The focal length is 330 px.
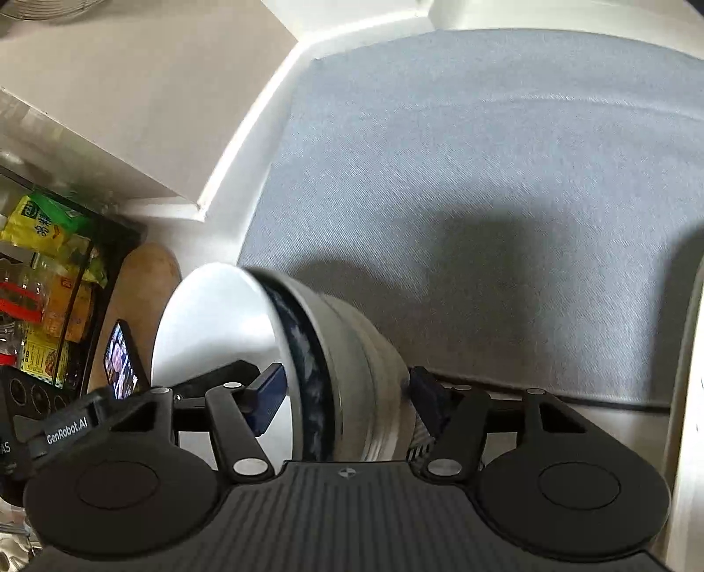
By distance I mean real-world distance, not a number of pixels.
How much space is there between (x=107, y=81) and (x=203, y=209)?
152 millimetres

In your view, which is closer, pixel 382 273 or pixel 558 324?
pixel 558 324

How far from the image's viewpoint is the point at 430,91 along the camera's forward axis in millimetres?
231

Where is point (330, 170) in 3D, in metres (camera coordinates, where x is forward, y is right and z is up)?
(0.264, -0.017, 0.106)

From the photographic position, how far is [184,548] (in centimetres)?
3.4

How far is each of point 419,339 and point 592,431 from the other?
0.432 ft

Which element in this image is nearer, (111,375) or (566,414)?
(566,414)

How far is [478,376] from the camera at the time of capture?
16.6 centimetres

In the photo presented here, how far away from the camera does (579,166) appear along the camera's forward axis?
16.0 centimetres

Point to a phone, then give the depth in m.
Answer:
(120,360), 0.330 m

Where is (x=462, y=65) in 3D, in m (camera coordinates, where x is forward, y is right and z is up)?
(0.219, 0.096, 0.196)

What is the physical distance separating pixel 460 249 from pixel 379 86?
0.181 m

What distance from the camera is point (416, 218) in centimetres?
21.2

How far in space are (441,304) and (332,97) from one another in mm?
228

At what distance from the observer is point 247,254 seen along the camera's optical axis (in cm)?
28.4

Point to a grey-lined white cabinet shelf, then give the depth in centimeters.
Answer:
[484,154], 19.7 centimeters

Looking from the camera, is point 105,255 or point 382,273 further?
point 105,255

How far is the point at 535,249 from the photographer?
0.166 meters

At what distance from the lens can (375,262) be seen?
8.67 inches
